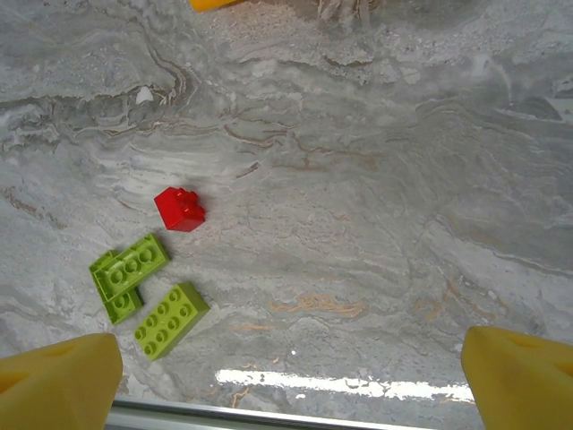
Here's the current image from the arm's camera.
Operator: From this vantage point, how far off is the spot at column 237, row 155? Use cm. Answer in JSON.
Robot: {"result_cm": 30.7}
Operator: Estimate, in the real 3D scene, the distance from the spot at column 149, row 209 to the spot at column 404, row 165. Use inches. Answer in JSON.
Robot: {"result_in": 9.2}
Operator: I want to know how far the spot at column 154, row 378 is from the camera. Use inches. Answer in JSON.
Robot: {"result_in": 12.3}
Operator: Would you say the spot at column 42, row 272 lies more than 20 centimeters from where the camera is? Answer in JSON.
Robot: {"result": true}
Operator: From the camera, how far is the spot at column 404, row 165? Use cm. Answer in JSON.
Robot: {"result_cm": 25.6}
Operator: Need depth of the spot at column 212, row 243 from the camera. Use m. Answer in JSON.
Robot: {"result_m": 0.306}
